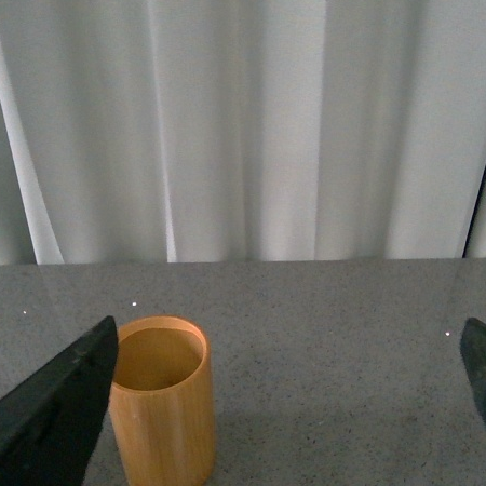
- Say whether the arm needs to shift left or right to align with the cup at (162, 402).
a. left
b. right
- a. left
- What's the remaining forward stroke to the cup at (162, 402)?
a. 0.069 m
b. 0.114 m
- b. 0.114 m
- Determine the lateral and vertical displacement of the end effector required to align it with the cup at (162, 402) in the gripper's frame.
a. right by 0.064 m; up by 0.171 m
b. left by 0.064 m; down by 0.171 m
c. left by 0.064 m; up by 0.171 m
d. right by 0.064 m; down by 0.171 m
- b. left by 0.064 m; down by 0.171 m
